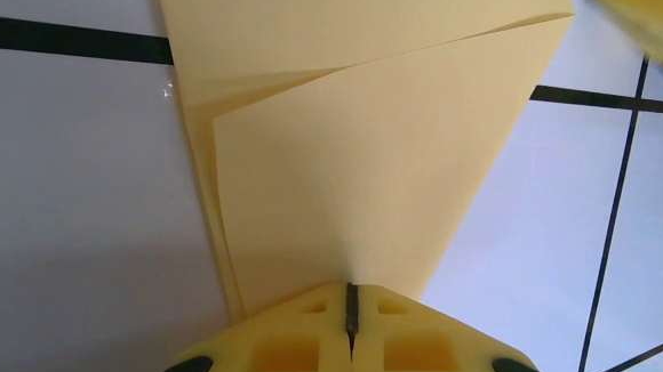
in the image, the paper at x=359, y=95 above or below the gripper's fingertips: above
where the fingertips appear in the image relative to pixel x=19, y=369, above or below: above
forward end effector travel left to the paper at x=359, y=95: 1.3 centimeters
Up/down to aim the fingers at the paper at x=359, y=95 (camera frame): up
